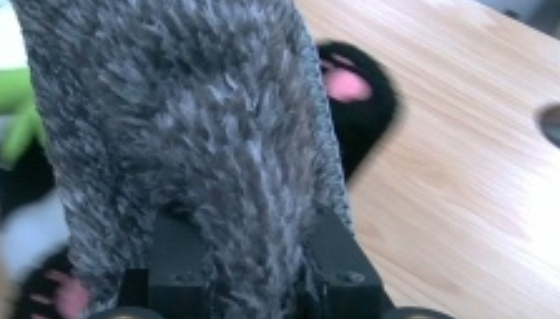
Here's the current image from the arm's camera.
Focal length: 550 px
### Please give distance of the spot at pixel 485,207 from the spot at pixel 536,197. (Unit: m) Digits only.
0.033

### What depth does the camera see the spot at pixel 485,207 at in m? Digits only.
0.333

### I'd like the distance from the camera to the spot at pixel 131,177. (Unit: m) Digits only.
0.095

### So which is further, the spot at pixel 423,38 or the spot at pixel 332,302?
spot at pixel 423,38

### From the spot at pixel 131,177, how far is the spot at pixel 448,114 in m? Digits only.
0.318

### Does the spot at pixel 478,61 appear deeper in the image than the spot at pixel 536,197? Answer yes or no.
yes

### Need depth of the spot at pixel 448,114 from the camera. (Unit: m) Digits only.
0.382

